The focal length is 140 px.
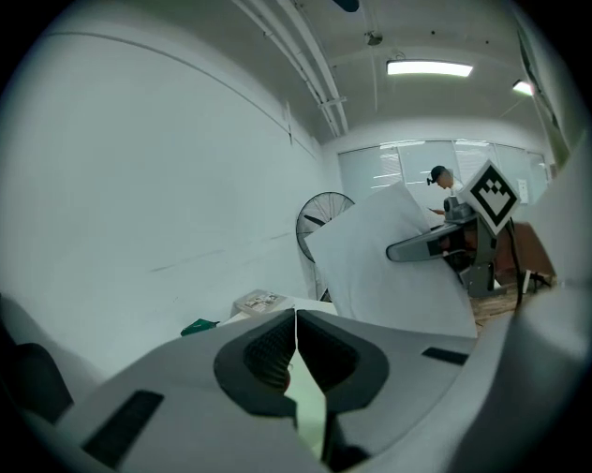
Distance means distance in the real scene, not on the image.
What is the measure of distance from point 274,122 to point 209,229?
122.2cm

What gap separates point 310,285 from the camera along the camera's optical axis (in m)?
1.564

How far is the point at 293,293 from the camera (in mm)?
1215

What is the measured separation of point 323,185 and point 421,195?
1.684 meters

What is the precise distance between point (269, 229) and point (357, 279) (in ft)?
2.746

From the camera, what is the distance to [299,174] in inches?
59.87

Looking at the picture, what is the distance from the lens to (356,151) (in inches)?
89.42

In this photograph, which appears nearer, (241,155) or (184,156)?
(184,156)

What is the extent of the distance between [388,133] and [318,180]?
5.228 ft

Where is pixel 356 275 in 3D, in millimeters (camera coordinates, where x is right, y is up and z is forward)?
(99, -64, 216)

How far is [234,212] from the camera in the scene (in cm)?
73.4

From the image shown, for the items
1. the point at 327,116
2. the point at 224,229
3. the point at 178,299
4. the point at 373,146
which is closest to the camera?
the point at 178,299

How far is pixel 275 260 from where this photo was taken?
3.377 ft

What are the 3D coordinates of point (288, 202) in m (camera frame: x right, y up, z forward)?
(-0.064, 0.308, 1.268)

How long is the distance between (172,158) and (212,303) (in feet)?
2.176

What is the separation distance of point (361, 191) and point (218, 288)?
259.0 cm

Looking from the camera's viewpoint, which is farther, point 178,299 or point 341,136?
point 341,136

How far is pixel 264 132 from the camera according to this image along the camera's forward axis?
1.002 metres

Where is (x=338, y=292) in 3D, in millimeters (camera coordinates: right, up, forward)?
(74, -97, 229)

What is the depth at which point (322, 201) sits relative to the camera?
1.414 meters

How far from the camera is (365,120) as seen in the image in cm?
203.7

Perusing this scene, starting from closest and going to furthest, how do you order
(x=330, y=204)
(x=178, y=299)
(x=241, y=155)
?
(x=178, y=299) → (x=241, y=155) → (x=330, y=204)

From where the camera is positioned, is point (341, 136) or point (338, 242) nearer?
point (338, 242)
